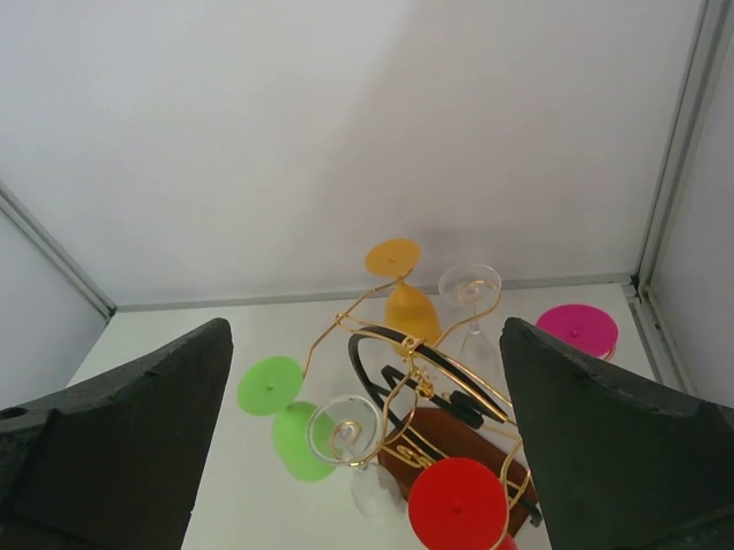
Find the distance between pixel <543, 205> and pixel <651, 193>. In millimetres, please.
Approx. 166 mm.
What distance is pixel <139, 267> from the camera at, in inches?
Approx. 39.0 in.
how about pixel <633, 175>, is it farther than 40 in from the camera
No.
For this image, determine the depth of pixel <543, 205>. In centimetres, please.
Approx. 75.2 cm.
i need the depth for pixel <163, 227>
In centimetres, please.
Approx. 89.3 cm.
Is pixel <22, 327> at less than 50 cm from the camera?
No.
